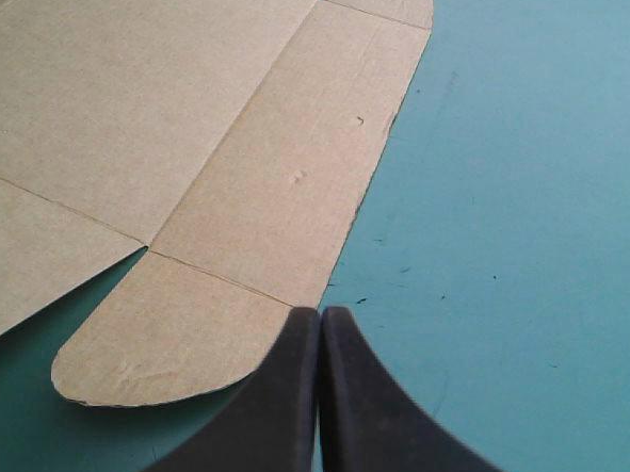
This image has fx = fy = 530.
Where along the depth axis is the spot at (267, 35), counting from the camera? Its depth is about 389 millimeters.
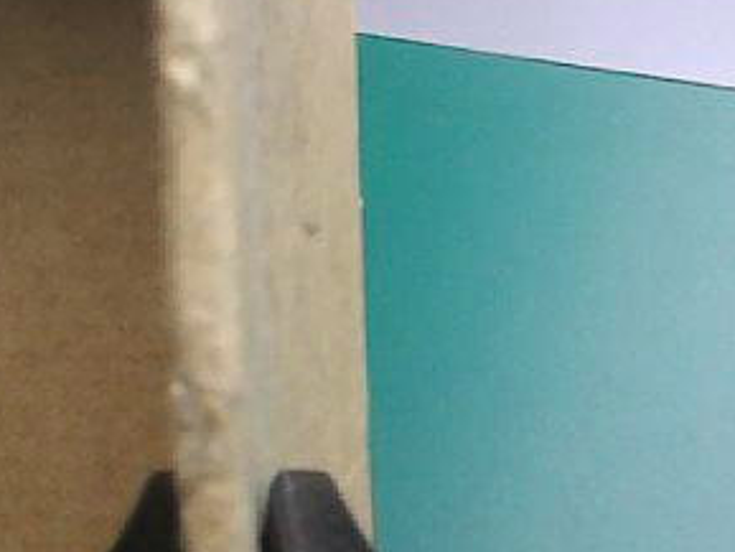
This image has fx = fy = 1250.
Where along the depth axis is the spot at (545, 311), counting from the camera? Its depth is about 584 millimeters.
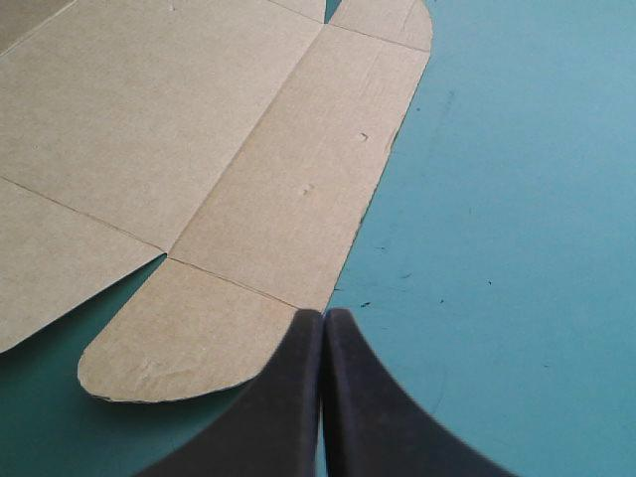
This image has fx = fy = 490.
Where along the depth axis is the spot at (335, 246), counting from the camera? Its depth is about 295 millimeters.
